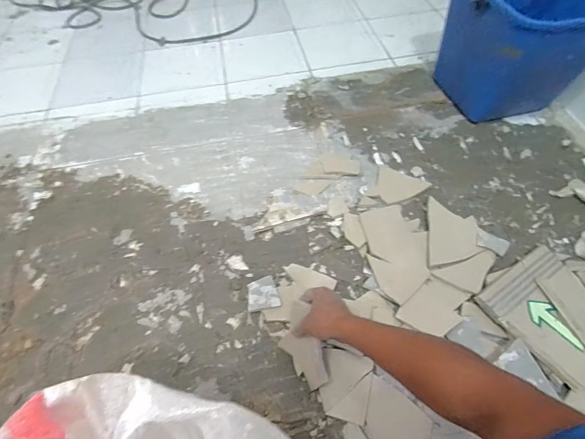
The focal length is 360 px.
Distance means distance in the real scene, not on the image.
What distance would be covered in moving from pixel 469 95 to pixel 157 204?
3.062 feet

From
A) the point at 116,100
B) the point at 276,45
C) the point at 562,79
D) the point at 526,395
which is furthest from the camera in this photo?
the point at 276,45

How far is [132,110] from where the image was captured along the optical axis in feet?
3.888

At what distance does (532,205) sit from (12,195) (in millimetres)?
1363

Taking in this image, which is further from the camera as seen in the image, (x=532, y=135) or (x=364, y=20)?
(x=364, y=20)

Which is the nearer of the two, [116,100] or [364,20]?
[116,100]

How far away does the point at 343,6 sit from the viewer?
1.558 meters

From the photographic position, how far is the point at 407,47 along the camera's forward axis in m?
1.334

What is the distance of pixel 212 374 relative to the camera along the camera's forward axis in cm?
69.1

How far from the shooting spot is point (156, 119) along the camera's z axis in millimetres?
1148

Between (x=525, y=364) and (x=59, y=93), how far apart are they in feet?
5.079

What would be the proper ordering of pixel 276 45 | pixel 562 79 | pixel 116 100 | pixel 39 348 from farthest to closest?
pixel 276 45
pixel 116 100
pixel 562 79
pixel 39 348

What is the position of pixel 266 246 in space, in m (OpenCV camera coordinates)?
(-0.061, 0.065, 0.855)

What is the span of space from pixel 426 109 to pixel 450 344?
0.887 m

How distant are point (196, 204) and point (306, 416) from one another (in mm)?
565

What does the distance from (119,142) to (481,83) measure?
3.482 feet

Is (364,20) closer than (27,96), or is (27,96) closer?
(27,96)

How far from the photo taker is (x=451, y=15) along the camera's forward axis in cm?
100.4

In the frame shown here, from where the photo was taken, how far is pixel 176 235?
88.1 centimetres

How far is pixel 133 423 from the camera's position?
0.429 metres

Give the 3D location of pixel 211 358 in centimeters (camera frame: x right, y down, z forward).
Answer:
(-15.9, 27.3, 70.8)

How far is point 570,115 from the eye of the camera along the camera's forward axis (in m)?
1.048

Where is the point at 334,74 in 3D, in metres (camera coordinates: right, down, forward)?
(0.147, -0.507, 1.261)
